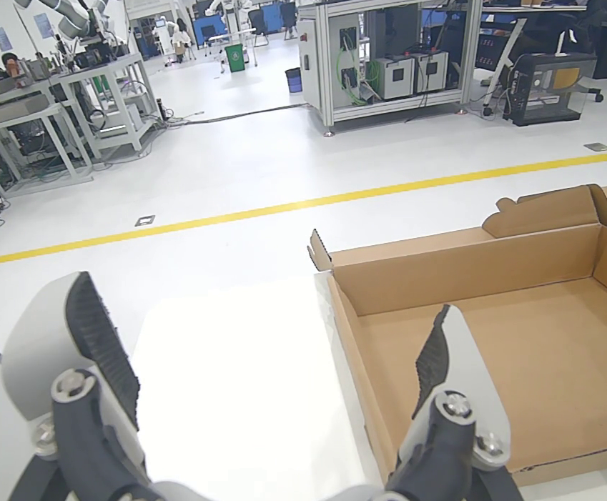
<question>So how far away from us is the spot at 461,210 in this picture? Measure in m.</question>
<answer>1.897 metres or so.</answer>
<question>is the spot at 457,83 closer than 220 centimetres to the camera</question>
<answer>no</answer>
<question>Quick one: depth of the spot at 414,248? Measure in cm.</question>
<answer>I'd estimate 60.8 centimetres.</answer>
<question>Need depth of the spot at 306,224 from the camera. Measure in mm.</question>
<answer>It's about 1947 millimetres away.</answer>
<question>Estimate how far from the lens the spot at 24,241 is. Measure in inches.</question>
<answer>About 87.0 inches.</answer>
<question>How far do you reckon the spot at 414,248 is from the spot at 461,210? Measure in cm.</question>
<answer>I'd say 145.0 centimetres.</answer>
